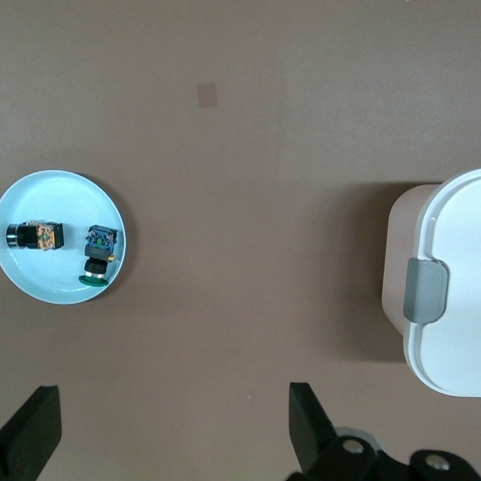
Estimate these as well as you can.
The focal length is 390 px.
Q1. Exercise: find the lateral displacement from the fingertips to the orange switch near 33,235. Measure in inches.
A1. left: 8.3in

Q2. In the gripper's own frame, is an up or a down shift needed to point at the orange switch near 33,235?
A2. up

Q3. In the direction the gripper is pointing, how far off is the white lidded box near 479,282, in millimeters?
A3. approximately 210mm

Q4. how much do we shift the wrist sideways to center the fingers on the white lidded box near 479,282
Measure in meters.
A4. right: 0.278m

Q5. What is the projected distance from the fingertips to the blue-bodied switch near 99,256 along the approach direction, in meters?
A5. approximately 0.350m

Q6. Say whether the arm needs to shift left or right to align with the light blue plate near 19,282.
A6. left

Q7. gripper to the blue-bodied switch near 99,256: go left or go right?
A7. left

